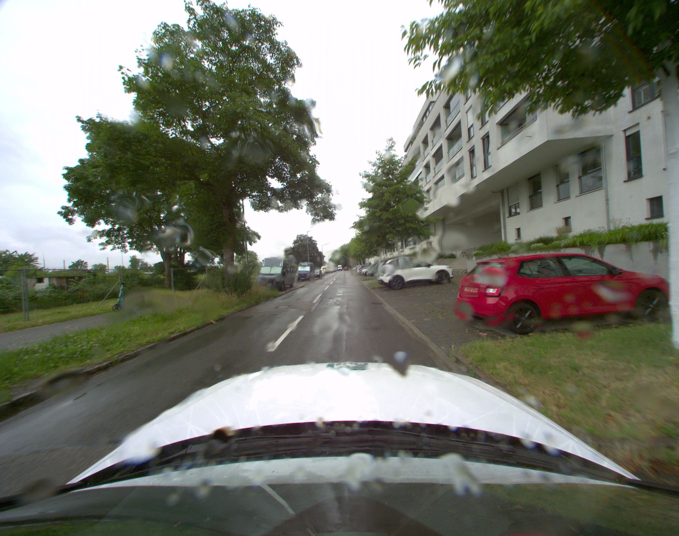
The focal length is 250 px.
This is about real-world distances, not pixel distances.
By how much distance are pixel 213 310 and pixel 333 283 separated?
15.4 metres

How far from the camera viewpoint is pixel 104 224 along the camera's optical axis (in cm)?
2723

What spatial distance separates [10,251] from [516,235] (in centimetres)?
9496

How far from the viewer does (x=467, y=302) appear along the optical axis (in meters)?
5.53

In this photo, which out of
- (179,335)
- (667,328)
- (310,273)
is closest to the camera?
(667,328)

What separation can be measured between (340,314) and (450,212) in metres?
25.4

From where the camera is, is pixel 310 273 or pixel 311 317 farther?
pixel 310 273

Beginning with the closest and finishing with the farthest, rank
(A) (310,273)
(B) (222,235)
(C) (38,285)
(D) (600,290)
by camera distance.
(D) (600,290) < (B) (222,235) < (C) (38,285) < (A) (310,273)

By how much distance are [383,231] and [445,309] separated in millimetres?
10051

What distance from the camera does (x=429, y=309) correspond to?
8031 millimetres

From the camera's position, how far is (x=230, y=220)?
42.1ft

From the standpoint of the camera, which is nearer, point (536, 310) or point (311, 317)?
point (536, 310)

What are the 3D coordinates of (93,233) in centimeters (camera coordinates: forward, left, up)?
(2472, 2438, 318)

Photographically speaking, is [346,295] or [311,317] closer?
[311,317]

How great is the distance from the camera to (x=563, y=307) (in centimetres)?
487

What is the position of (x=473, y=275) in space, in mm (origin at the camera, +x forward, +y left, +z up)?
(5534, -2808, -200)

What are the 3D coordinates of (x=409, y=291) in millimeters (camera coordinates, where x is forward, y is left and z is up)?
(13320, -3413, -1305)

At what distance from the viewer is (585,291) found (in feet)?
15.9

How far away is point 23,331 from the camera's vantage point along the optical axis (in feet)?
24.5

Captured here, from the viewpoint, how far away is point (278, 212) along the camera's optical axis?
16643 mm

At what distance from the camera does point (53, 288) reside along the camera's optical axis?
54.5ft

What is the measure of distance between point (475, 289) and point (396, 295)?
23.4 feet

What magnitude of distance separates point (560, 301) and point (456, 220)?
26457mm
